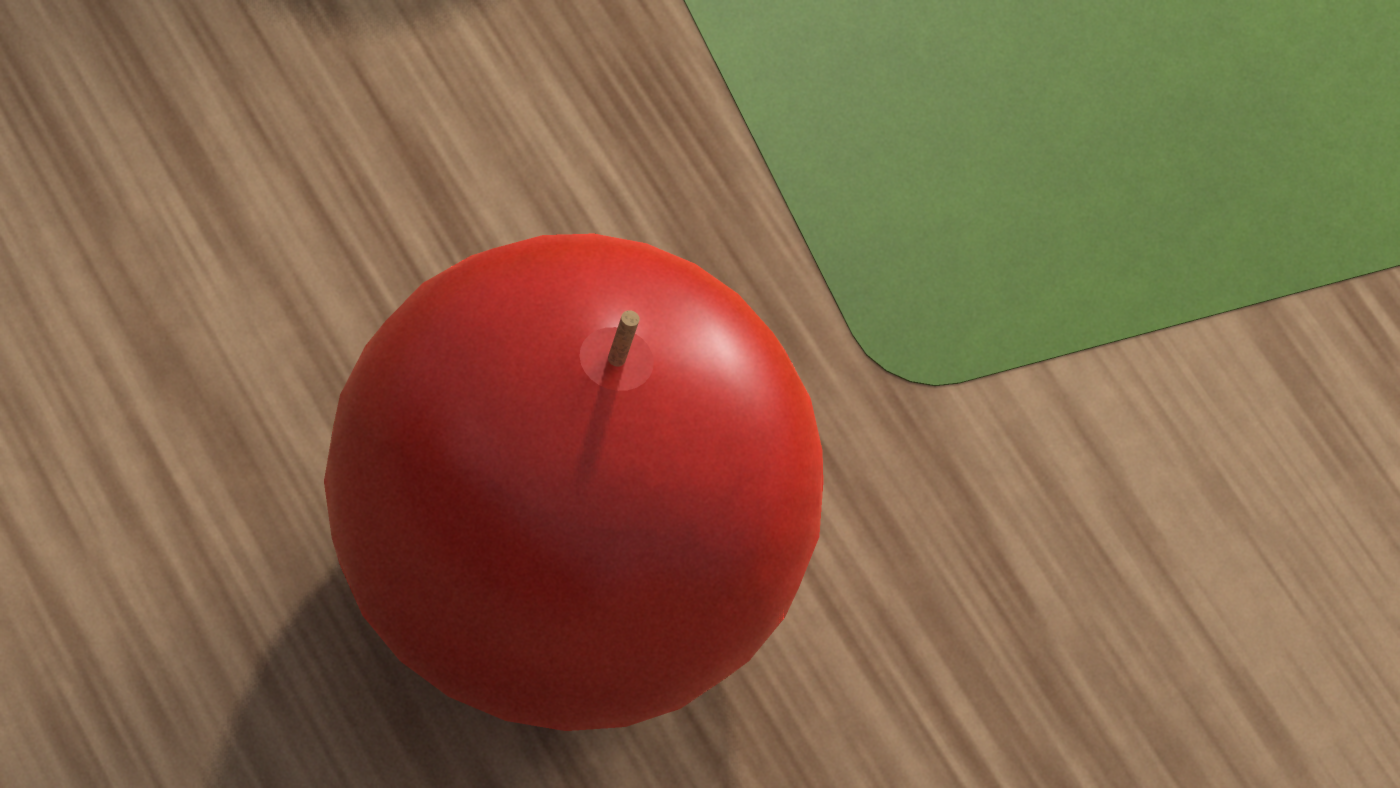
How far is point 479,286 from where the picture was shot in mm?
482

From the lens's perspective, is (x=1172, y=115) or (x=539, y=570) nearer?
(x=539, y=570)

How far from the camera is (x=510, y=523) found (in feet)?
1.529

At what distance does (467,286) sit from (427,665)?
0.176ft

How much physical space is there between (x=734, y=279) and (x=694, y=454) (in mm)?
100

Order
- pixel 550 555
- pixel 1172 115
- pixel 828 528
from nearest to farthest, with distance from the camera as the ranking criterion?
pixel 550 555
pixel 828 528
pixel 1172 115

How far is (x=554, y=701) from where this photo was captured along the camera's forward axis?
48.1 cm

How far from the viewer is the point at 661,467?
468mm

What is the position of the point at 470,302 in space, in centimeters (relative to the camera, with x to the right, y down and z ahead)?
(-3.2, -1.3, 48.0)

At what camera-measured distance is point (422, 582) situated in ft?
1.553

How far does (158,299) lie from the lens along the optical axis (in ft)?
1.778

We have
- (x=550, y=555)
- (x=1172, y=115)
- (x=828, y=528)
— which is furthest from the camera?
(x=1172, y=115)

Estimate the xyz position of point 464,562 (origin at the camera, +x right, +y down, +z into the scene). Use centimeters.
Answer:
(-3.2, 2.3, 46.9)

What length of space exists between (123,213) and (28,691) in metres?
0.086

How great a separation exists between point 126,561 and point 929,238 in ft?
0.486

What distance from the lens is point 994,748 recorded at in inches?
20.84

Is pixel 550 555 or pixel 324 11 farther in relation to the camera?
pixel 324 11

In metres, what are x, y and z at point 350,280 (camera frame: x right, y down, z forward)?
(-0.056, -0.018, 0.551)

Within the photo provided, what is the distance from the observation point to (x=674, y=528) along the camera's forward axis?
46.9 centimetres

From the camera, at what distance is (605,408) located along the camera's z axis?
0.469 meters

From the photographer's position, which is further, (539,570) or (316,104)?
(316,104)

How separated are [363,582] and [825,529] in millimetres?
90

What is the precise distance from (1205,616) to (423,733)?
12.8cm
